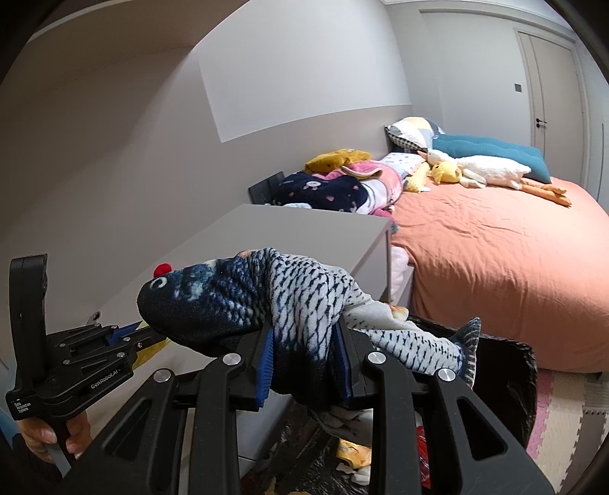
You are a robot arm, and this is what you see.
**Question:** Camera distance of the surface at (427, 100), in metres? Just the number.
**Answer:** 2.03

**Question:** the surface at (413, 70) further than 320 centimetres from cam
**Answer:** No

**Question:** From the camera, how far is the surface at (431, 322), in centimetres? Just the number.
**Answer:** 30

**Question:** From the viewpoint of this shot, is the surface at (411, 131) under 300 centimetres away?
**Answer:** Yes

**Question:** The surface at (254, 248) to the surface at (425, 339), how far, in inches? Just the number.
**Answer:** 17

